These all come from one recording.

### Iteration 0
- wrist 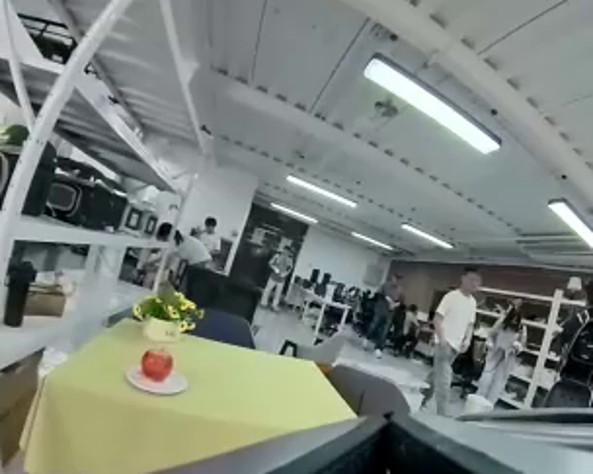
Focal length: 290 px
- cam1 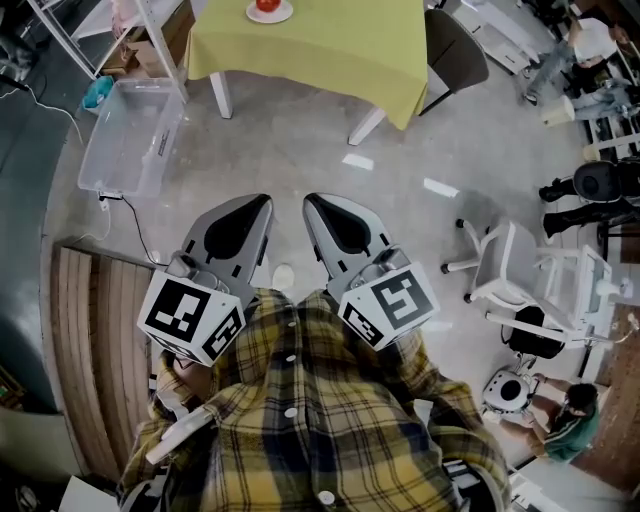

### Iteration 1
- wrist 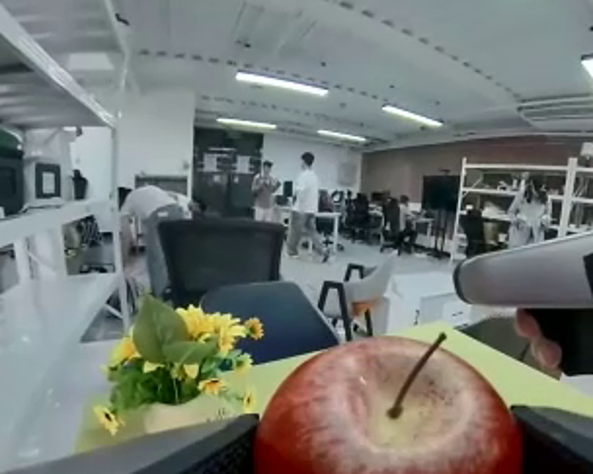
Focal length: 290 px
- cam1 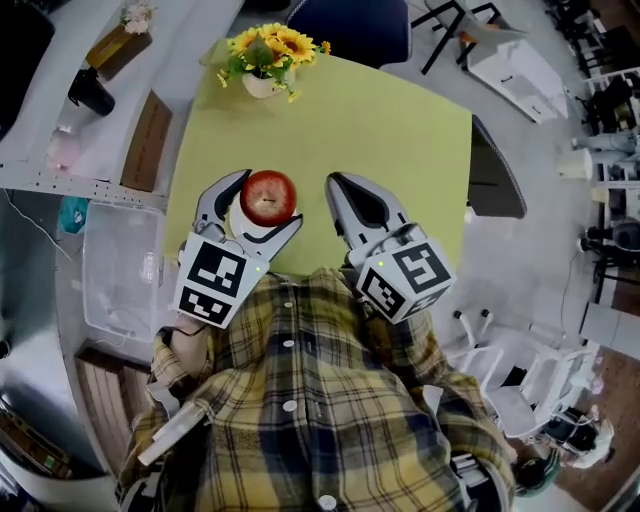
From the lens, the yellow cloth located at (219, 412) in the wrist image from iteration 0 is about 0.65 m away.
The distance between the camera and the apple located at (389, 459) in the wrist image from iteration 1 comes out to 0.06 m.
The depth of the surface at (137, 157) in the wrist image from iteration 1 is 4.95 m.
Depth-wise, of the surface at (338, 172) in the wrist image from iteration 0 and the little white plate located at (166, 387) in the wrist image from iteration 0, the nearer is the little white plate located at (166, 387) in the wrist image from iteration 0.
